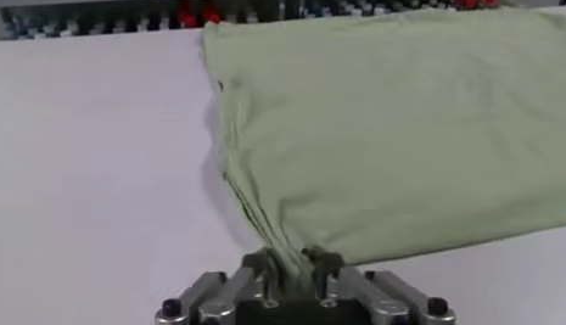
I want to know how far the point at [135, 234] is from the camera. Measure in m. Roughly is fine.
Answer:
0.26 metres
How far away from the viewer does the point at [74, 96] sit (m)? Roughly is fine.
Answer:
0.41 metres
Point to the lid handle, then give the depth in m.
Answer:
I'd need a view that shows the lid handle, and this one doesn't.
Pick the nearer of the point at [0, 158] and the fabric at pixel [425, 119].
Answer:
The point at [0, 158]
